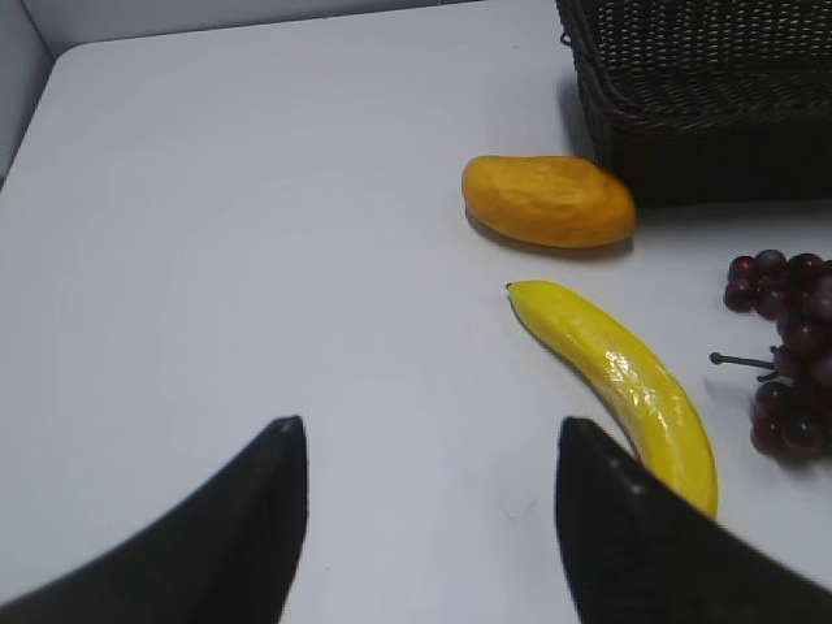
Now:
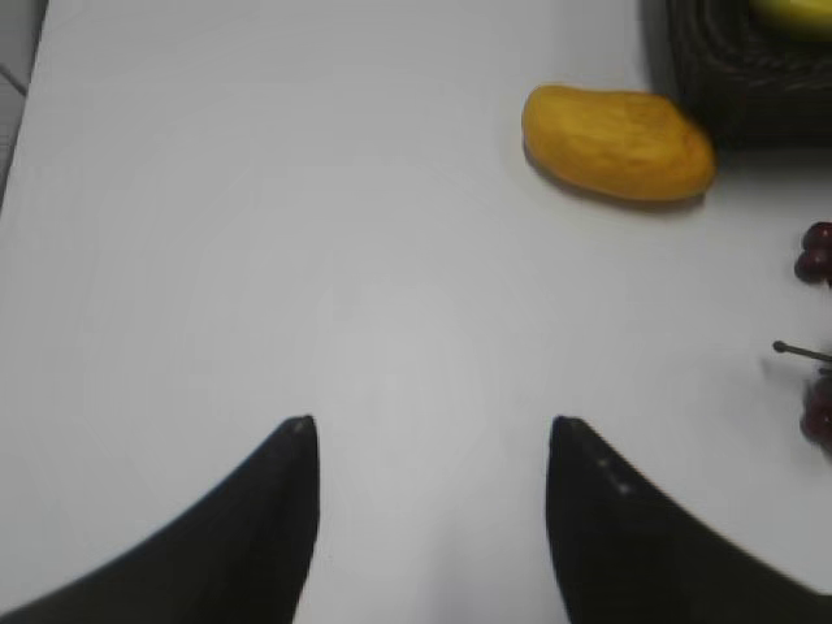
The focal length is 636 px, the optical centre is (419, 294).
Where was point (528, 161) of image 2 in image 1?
[471, 224]
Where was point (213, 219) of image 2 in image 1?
[168, 286]
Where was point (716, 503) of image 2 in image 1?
hidden
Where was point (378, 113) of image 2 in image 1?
[328, 190]
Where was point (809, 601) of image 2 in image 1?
on the gripper
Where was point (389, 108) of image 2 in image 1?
[338, 185]
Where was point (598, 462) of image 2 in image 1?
on the gripper
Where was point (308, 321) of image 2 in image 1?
[261, 374]
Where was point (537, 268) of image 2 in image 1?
[484, 312]
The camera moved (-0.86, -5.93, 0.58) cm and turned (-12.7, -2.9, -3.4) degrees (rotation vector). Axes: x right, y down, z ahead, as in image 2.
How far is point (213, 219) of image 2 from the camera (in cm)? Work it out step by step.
Match in image 1: (168, 286)
Lens distortion: small
Without the rotation = (168, 286) rotated by (12.7, 2.9, 3.4) degrees = (203, 129)
Parallax in y = 129 - 219 = -90 px
Pixels from centre = 129 - 294 = -165 px
Depth = (focal length * move down - pixels from centre * move ahead) / parallax = (636 * (-5.93) - (-165) * 0.58) / (-90) = (-3771.48 - (-95.7)) / (-90) = -3675.78 / (-90) = 40.8 cm
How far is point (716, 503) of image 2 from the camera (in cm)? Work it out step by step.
Match in image 1: hidden, so can't triangulate
Depth by eye ~ 33.3 cm
